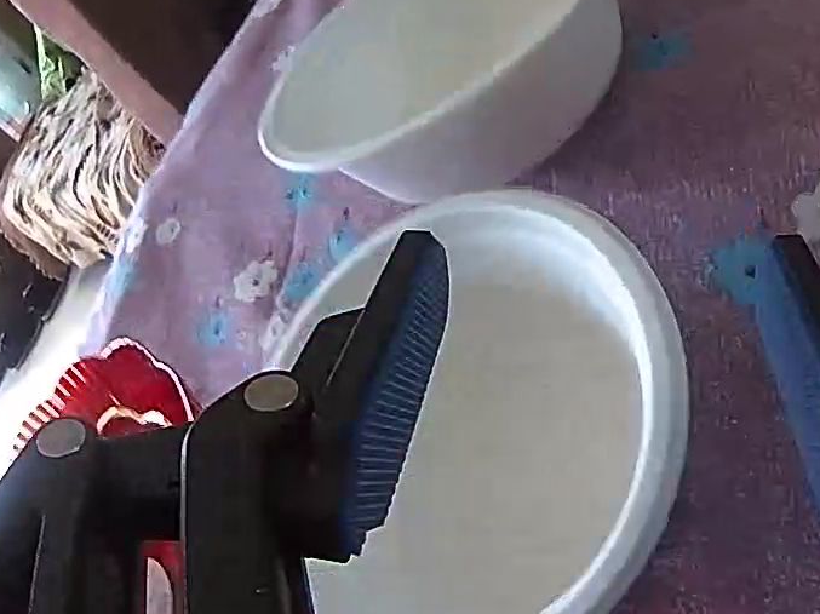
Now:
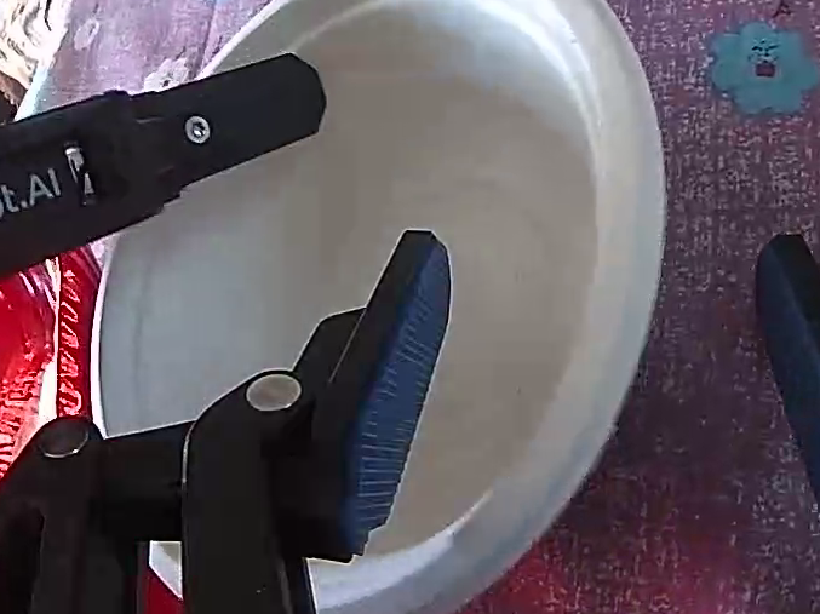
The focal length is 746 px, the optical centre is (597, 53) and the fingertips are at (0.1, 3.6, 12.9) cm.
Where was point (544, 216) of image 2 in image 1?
[591, 386]
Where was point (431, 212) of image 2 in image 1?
[498, 387]
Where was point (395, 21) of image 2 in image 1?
[468, 255]
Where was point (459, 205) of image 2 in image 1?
[534, 382]
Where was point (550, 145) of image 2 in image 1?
[593, 334]
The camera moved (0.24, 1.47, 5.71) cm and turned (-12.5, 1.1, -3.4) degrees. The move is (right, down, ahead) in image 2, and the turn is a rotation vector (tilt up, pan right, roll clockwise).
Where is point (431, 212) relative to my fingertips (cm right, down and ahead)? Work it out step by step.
Same point in image 1: (498, 387)
Lens distortion: too large to triangulate
Depth ≈ 15.3 cm
Right of the camera ≈ -3.5 cm
Down from the camera ≈ 3.4 cm
Offset = (right, down, depth) − fingertips = (-3.5, 3.4, 15.3) − (0.1, 3.6, 12.9) = (-3.6, -0.2, 2.4) cm
Between the fingers? no
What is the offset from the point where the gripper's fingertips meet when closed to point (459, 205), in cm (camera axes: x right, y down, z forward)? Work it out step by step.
Same point in image 1: (534, 382)
Lens distortion: too large to triangulate
Depth ≈ 15.1 cm
Right of the camera = (x − centre x) × depth ÷ focal length = (459 − 597) × 15.1 ÷ 746 = -2.8 cm
Down from the camera = (y − centre y) × depth ÷ focal length = (205 − 53) × 15.1 ÷ 746 = 3.1 cm
Offset = (right, down, depth) − fingertips = (-2.8, 3.1, 15.1) − (0.1, 3.6, 12.9) = (-2.9, -0.5, 2.2) cm
Between the fingers? no
